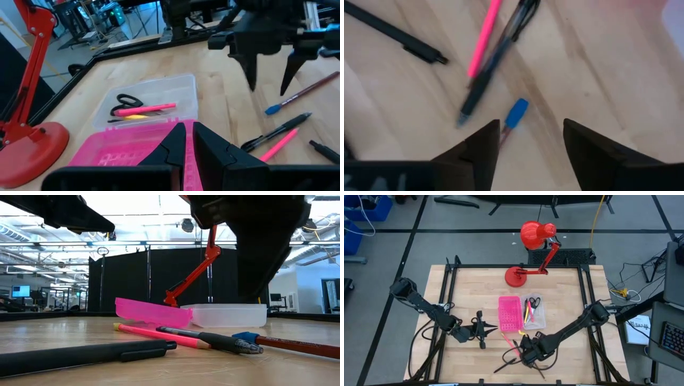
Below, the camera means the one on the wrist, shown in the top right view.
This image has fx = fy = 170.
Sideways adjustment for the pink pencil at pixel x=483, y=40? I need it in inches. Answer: Left 1.4 in
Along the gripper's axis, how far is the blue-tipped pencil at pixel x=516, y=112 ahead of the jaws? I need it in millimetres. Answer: Around 27 mm
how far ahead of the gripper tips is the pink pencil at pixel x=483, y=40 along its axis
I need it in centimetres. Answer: Around 4.2 cm
